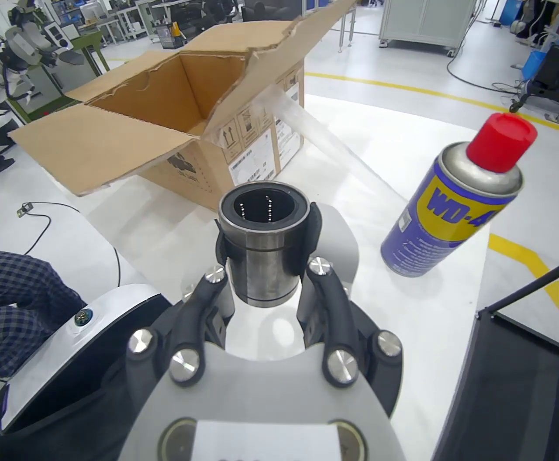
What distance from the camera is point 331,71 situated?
2293 millimetres

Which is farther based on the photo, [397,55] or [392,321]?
[397,55]

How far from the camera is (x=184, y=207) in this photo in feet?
1.283

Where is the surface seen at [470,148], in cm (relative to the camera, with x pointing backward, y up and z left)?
(-14.3, 5.6, -15.1)

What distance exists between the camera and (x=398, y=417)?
7.37 inches

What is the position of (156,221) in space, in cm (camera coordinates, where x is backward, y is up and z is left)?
(-38.1, 0.2, 20.7)

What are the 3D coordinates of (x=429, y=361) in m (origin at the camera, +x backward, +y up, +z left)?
(-0.208, -0.149, -0.172)

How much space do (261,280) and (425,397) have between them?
0.233 m

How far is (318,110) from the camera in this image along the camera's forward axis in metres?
0.516

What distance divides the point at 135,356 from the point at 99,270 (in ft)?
4.320

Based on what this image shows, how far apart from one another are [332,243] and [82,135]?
1.008 feet

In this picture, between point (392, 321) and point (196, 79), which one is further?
point (196, 79)

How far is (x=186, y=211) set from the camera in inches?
15.11

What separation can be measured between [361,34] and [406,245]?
448.1 centimetres

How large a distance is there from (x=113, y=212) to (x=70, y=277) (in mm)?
1007

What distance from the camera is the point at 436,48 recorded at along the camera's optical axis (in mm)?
2470

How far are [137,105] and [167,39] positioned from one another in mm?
5197

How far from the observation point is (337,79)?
7.014 feet

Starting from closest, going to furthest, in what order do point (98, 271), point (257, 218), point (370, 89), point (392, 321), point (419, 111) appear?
1. point (257, 218)
2. point (392, 321)
3. point (98, 271)
4. point (419, 111)
5. point (370, 89)

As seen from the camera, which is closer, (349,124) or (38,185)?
(349,124)

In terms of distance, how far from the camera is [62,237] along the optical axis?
1.229 metres

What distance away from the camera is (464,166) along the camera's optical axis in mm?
145

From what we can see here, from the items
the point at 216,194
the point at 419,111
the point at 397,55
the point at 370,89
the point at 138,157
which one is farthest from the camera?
the point at 397,55
